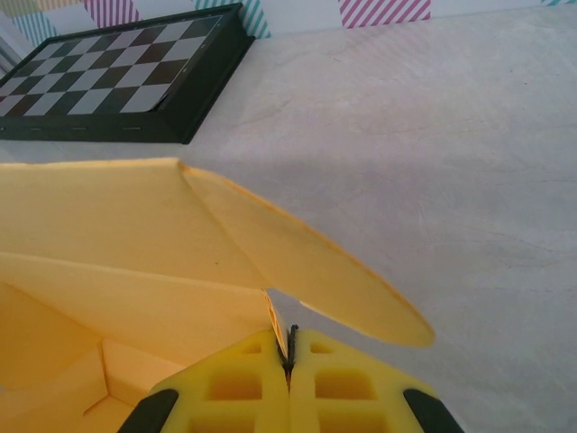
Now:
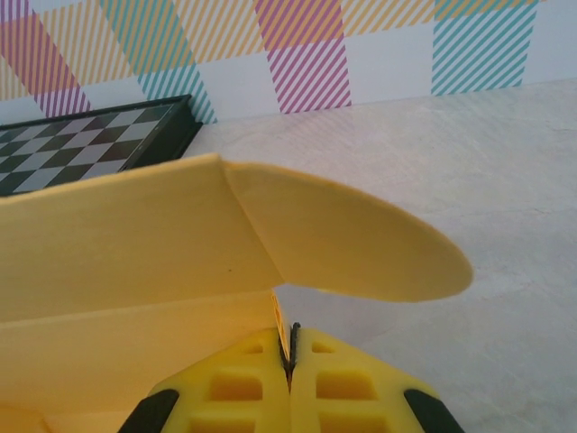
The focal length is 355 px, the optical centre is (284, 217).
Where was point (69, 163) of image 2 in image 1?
[117, 85]
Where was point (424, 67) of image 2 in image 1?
out of view
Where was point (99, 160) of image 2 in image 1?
[145, 82]
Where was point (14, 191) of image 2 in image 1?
[68, 114]
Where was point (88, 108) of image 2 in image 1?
[137, 18]
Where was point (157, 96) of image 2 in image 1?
[206, 5]
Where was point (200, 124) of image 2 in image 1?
[252, 38]
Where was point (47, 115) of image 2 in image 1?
[98, 25]
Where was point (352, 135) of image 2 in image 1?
[423, 61]
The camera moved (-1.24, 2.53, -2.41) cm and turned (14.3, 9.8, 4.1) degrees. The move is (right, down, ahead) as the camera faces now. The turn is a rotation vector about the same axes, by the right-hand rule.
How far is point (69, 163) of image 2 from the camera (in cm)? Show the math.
Match in image 1: (117, 85)
Lens distortion: small
Without the rotation = (117, 85) rotated by (-14.3, -9.8, -4.1) degrees = (42, 186)
Shift in x = 42 - 69 = -27 px
Pixels from centre = 42 - 284 = -242 px
Depth = (focal length · move right - pixels from centre · move ahead) / shift = (355 · (-1.24) - (-242) · (-2.41)) / (-27) = (-440.2 - 583.22) / (-27) = -1023.42 / (-27) = 37.9 cm
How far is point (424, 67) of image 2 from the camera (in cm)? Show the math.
Match in image 1: out of view, so can't triangulate
Depth ≈ 37.5 cm
